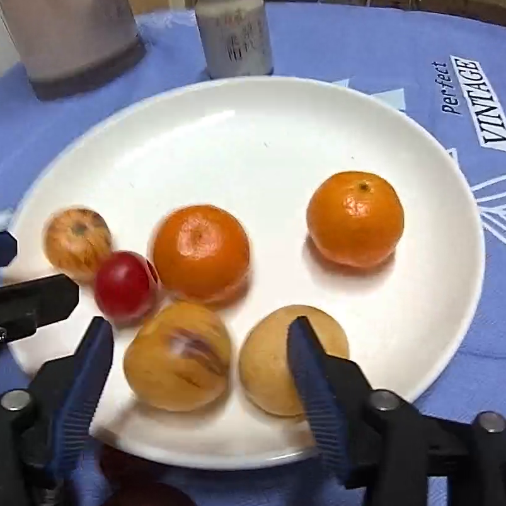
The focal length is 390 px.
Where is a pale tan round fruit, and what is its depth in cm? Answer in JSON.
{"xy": [178, 359], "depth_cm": 12.7}
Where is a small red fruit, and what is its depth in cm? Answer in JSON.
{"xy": [126, 285], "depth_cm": 16.9}
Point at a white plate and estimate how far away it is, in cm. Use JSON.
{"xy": [252, 145], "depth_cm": 26.4}
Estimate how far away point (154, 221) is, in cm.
23.7
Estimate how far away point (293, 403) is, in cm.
12.6
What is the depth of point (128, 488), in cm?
11.7
